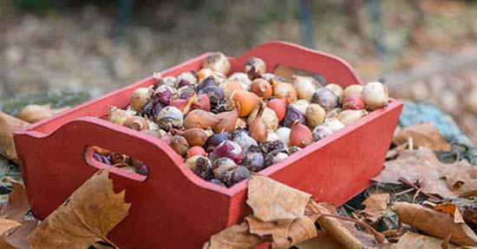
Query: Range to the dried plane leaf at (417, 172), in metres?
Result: 1.43
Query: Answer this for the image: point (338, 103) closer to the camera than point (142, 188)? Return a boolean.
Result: False
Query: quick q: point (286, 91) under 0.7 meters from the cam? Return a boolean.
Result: False
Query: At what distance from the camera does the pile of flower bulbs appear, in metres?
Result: 1.32
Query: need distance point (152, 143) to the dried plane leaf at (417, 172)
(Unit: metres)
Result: 0.39
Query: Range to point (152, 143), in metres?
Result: 1.17
